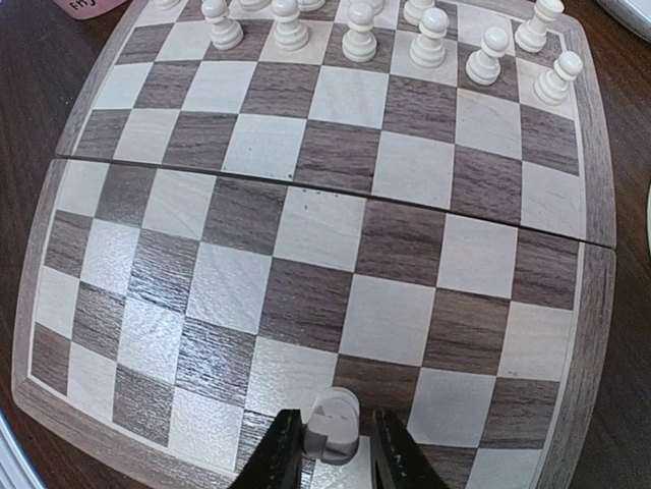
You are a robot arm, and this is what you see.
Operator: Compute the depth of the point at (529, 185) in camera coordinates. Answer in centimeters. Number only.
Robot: 12.6
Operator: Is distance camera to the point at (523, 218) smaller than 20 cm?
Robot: yes
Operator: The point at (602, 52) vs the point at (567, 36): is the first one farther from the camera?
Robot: yes
